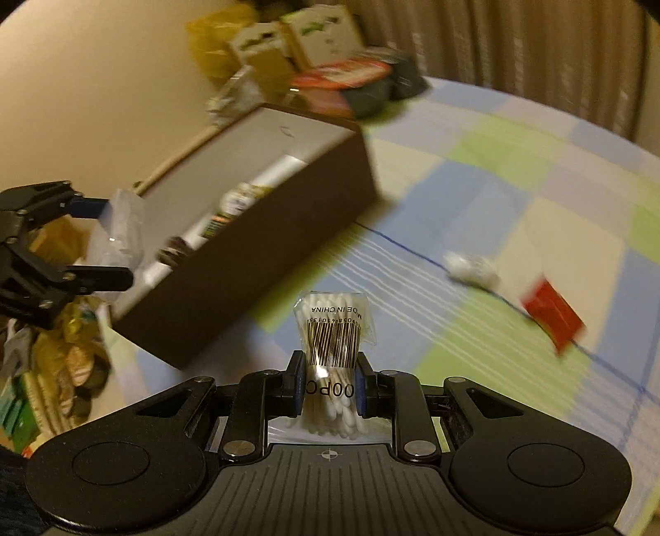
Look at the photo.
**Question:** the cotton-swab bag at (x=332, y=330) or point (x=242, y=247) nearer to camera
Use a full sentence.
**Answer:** Of point (x=242, y=247) and the cotton-swab bag at (x=332, y=330), the one nearer the lens is the cotton-swab bag at (x=332, y=330).

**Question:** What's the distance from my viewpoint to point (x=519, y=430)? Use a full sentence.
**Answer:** Point (x=519, y=430) sits 57 mm from the camera.

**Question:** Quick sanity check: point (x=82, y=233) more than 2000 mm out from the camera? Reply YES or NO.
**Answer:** NO

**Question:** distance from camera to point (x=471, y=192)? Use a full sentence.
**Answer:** Point (x=471, y=192) is at a depth of 332 mm.

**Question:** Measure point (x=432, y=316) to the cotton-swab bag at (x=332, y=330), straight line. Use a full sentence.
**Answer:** The segment joining point (x=432, y=316) and the cotton-swab bag at (x=332, y=330) has a length of 175 mm.

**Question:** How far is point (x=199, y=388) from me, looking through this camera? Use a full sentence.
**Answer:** The estimated depth of point (x=199, y=388) from the camera is 81 mm.

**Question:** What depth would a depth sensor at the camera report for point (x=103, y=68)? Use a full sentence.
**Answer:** Point (x=103, y=68) appears at a camera distance of 917 mm.

